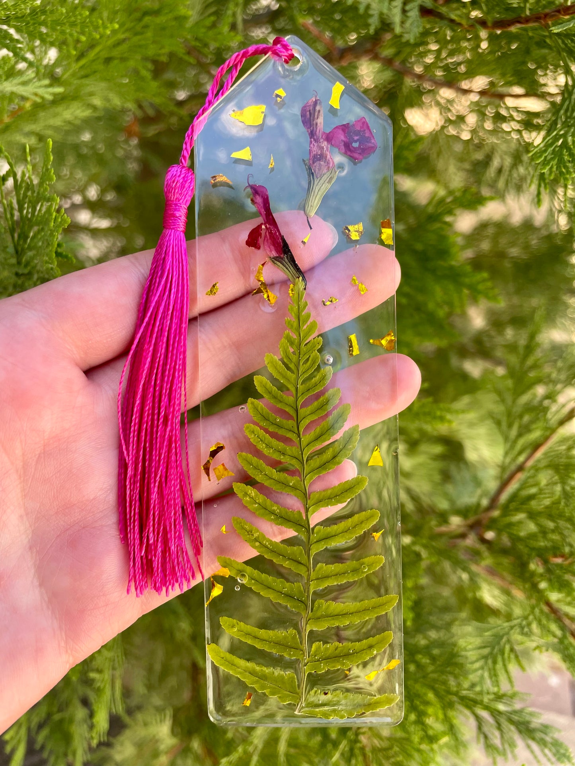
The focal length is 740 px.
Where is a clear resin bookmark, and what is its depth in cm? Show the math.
Location: (298, 400)
Edges: (293, 37), (307, 722)
Size in the image = sqrt((307 - 293)**2 + (722 - 37)**2) = 685 px
True size ~ 14.9 cm
Depth = focal length * true size / size in the image = 740 * 14.9 / 685 = 16.1 cm
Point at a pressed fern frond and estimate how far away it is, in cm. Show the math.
Location: (309, 542)
Edges: (297, 284), (312, 713)
Size in the image = sqrt((312 - 297)**2 + (713 - 284)**2) = 429 px
True size ~ 8.9 cm
Depth = focal length * true size / size in the image = 740 * 8.9 / 429 = 15.4 cm
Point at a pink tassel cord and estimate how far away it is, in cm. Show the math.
Location: (164, 386)
Edges: (141, 593), (237, 53)
Size in the image = sqrt((237 - 141)**2 + (593 - 53)**2) = 548 px
True size ~ 11.7 cm
Depth = focal length * true size / size in the image = 740 * 11.7 / 548 = 15.8 cm
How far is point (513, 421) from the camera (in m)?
0.185
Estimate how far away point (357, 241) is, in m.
0.163
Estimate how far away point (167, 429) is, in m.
0.157
